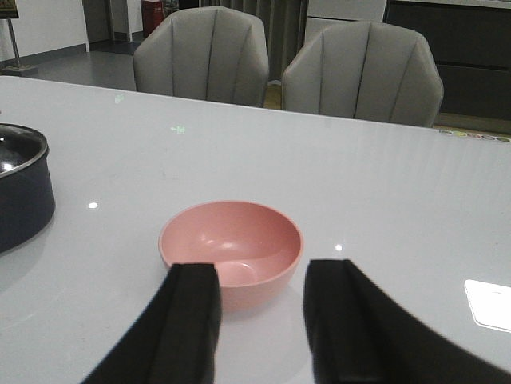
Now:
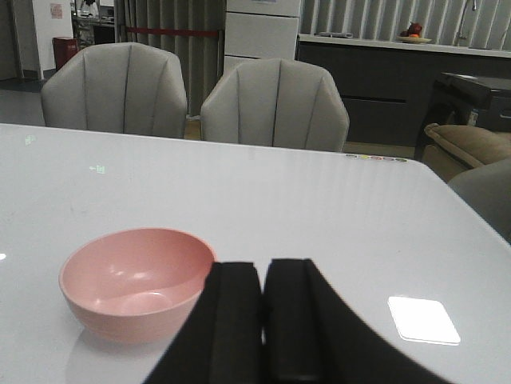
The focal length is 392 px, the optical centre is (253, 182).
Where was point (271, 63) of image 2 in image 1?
[359, 27]
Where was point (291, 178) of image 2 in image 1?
[376, 154]
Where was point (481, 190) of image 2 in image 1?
out of view
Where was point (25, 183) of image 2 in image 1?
[123, 147]
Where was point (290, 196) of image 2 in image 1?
[375, 174]
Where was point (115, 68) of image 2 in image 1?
[200, 33]
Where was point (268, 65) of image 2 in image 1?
[356, 29]
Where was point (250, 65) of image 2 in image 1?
[336, 29]
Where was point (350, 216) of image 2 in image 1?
[442, 200]
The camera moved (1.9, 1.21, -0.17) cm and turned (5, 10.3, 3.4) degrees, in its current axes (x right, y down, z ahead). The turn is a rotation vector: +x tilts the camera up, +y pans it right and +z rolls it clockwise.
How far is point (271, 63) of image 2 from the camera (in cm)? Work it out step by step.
Match in image 1: (359, 27)
Lens distortion: small
With the camera's turn undone = (359, 27) rotated by (-5, -10.3, -3.4) degrees = (276, 66)
Shift in x = 276 - 271 = 5 px, too small to triangulate
Estimated depth ≈ 136.0 cm
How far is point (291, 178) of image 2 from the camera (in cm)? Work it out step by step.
Match in image 1: (376, 154)
Lens distortion: small
With the camera's turn undone = (376, 154) rotated by (-5, -10.3, -3.4) degrees = (301, 184)
Shift in x = 301 - 291 = 10 px
Pixels from centre = 301 - 253 = 48 px
Depth = (focal length × move right - pixels from centre × move ahead) / shift = (392 × 1.9 - 48 × (-0.17)) / 10 = (744.8 - (-8.16)) / 10 = 752.96 / 10 = 75.3 cm
